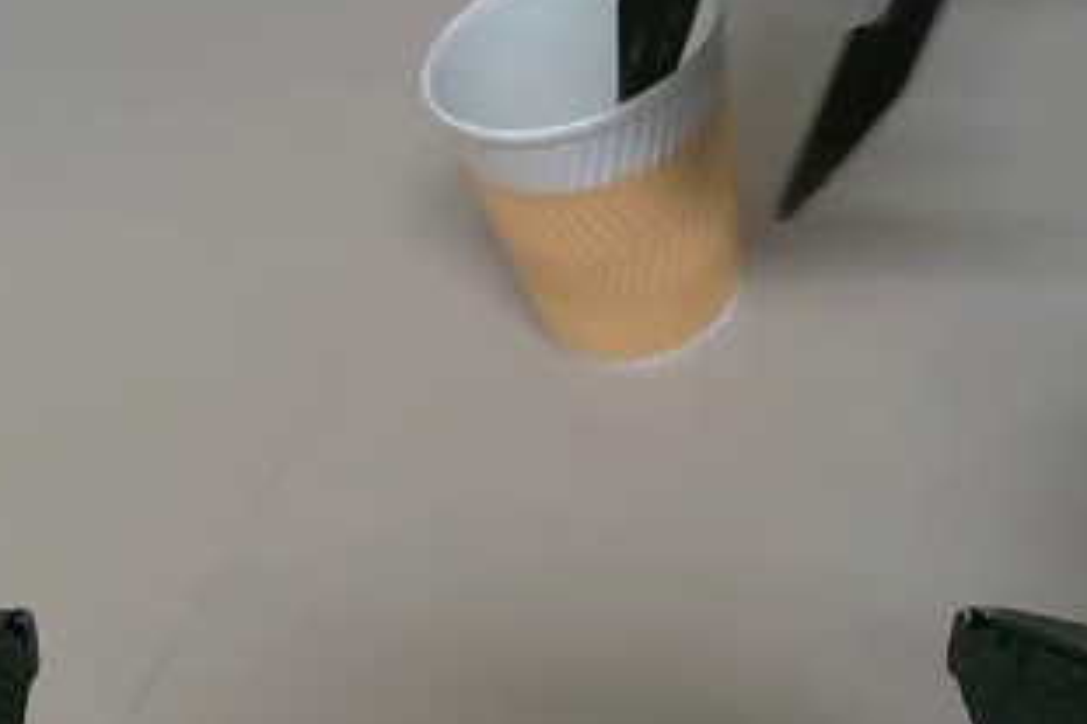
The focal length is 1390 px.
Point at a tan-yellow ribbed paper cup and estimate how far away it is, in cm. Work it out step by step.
Pixel: (606, 194)
Edge pixels: (489, 219), (725, 97)
Size in the image = √((725 - 489)² + (219 - 97)²) = 266 px
Real size ≈ 6.2 cm
Depth = focal length × real size / size in the image = 1390 × 6.2 / 266 = 32.4 cm
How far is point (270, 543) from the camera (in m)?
0.381
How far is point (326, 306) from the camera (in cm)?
43.3
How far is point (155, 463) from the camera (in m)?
0.419
